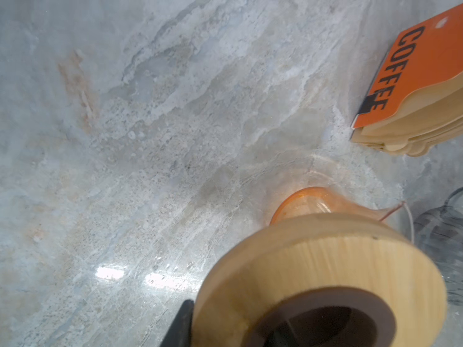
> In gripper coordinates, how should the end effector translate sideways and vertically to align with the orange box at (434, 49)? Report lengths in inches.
7 in to the right, then 4 in up
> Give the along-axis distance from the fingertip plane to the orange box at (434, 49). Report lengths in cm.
15 cm
